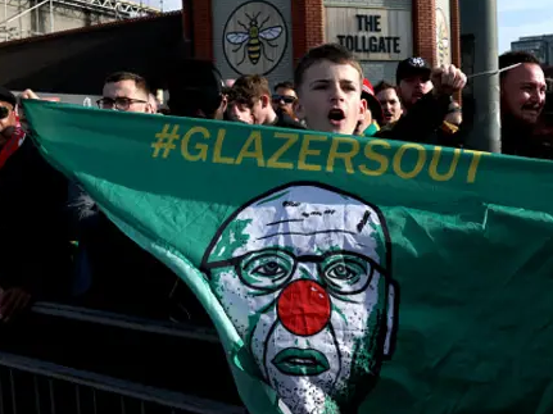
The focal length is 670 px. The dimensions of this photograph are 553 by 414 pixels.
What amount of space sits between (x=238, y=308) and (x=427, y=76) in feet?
10.0

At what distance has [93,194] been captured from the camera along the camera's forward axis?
2479 mm

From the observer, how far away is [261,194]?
88.5 inches

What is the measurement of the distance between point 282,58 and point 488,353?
15066mm

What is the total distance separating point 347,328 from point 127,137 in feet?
3.72

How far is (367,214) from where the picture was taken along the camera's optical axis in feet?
6.96

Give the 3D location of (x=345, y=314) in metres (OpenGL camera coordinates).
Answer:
(0.21, -0.32, -2.01)

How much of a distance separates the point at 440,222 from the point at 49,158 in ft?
4.91

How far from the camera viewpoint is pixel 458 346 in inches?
76.4

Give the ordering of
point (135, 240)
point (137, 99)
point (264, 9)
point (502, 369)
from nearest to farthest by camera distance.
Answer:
point (502, 369), point (135, 240), point (137, 99), point (264, 9)

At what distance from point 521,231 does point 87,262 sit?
2.07 meters

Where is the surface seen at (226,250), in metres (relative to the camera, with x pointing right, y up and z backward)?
(-0.16, -0.14, -2.16)

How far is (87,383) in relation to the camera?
8.50 ft

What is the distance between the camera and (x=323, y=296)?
6.68 ft

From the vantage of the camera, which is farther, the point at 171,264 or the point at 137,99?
the point at 137,99

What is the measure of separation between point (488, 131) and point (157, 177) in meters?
1.20

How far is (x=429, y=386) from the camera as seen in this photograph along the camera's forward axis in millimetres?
1952

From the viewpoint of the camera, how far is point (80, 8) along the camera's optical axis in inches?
1214

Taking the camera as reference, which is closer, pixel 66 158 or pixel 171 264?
pixel 171 264

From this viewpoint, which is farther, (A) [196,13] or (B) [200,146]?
(A) [196,13]

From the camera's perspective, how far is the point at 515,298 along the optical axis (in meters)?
1.93

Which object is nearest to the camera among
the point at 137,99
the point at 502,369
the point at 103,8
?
the point at 502,369

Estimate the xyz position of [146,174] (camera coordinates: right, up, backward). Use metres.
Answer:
(-0.46, 0.12, -2.45)
